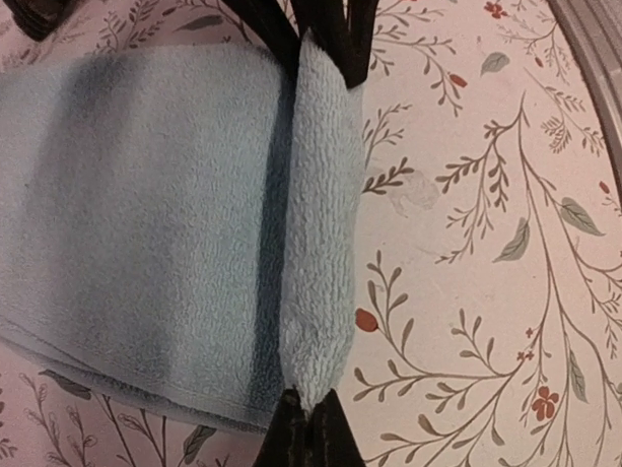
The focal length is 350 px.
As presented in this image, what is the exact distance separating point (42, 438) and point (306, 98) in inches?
8.14

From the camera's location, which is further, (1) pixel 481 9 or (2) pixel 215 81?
(1) pixel 481 9

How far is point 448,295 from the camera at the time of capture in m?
0.13

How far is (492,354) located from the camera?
0.13 m

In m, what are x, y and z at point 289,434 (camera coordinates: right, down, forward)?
(-0.005, 0.045, 0.069)

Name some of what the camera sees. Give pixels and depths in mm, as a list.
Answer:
- pale aqua towel (139, 212): 136 mm
- tablecloth (474, 243): 140 mm

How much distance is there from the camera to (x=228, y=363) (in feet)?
0.39

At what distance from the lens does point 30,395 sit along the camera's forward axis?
123 millimetres

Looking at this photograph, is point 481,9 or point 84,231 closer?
point 84,231

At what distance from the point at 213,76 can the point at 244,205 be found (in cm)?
6.9

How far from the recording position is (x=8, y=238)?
13.4cm

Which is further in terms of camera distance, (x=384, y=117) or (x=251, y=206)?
(x=384, y=117)

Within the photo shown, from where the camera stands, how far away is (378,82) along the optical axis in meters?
0.16

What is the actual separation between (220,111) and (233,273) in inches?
2.89

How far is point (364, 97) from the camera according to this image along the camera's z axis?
0.521 ft

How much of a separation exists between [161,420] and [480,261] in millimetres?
153

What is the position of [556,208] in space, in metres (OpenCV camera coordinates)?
(0.123, -0.012, 0.143)

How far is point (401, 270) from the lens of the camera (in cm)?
13.8
